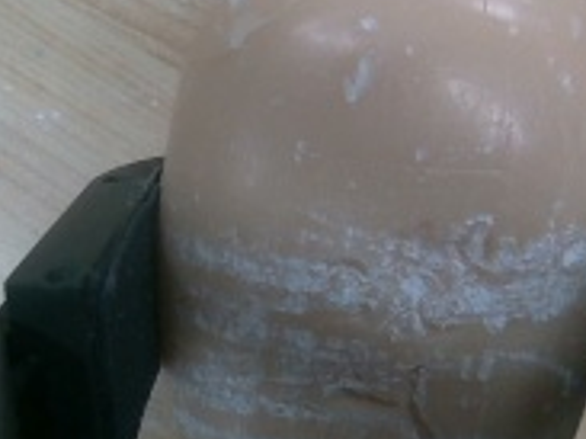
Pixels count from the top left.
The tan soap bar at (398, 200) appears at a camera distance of 7.0 cm.
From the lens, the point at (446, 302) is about 7.2 cm away.
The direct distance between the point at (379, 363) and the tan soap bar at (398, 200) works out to 1.8 cm.
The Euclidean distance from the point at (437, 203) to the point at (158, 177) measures 3.9 cm.
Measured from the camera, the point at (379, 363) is 7.5 cm away.
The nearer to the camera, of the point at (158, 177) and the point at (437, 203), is the point at (437, 203).
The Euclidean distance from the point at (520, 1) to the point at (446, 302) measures 3.2 cm.
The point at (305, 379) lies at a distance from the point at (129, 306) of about 2.1 cm.
